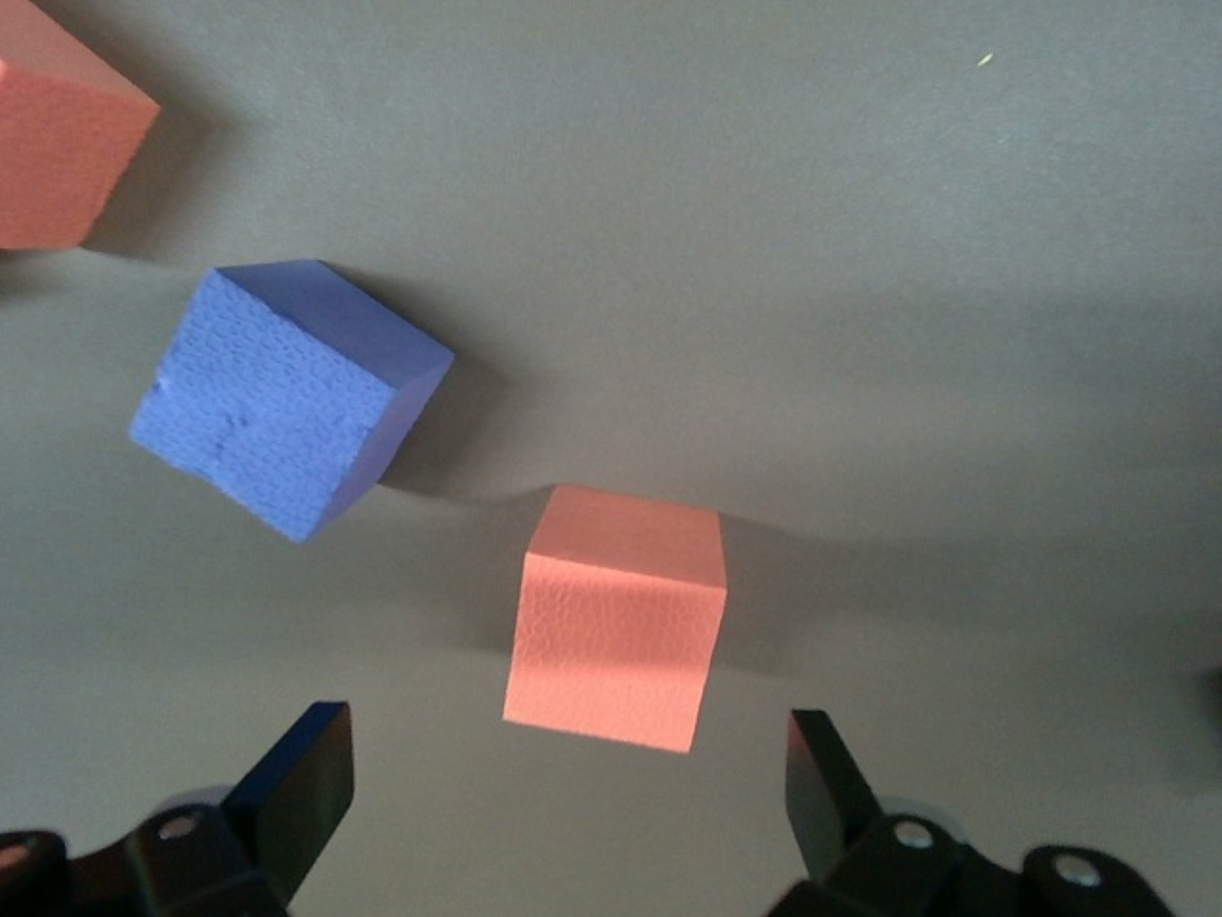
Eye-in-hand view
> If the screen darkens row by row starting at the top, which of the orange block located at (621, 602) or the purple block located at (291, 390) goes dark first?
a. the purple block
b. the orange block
a
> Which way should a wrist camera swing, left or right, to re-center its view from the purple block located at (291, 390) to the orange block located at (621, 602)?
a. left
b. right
b
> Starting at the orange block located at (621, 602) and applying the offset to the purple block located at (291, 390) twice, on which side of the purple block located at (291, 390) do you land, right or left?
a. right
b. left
b
